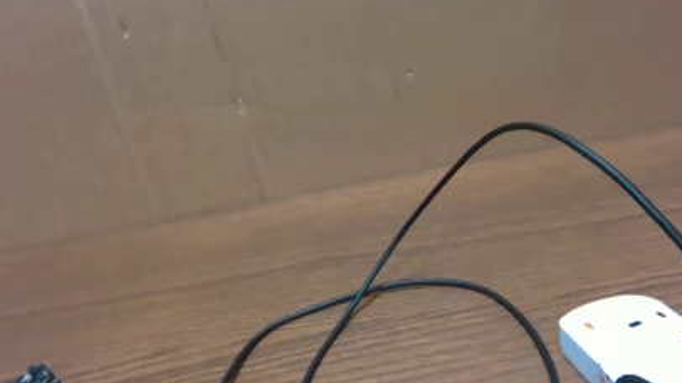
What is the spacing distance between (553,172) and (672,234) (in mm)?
326

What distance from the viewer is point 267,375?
38.0 centimetres

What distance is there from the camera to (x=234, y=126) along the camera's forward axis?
2.057 ft

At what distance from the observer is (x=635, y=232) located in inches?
16.85

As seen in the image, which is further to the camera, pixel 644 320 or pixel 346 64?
pixel 346 64

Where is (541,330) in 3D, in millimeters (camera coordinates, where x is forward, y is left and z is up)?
(357, -133, -92)

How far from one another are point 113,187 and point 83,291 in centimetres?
15.6

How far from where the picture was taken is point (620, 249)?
16.23 inches

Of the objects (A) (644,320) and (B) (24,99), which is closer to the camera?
(A) (644,320)

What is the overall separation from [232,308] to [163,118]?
270 millimetres

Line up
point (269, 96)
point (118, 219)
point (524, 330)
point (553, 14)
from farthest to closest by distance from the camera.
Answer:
point (118, 219), point (269, 96), point (553, 14), point (524, 330)

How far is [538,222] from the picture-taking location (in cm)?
47.3

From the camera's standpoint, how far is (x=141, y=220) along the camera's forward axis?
27.00 inches

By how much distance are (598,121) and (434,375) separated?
0.39 m

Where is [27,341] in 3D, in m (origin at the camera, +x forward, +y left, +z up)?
(0.495, 0.286, -0.138)

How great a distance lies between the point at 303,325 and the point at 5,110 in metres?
0.47

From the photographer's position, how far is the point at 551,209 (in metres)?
0.49

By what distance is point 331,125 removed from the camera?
0.62 m

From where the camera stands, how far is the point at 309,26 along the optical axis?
575mm

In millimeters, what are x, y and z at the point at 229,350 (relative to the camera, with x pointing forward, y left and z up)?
(415, 85, -122)

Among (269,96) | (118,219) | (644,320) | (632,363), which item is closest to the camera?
(632,363)

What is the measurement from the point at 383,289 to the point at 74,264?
0.39 metres

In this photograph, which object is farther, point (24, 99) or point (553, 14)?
point (24, 99)
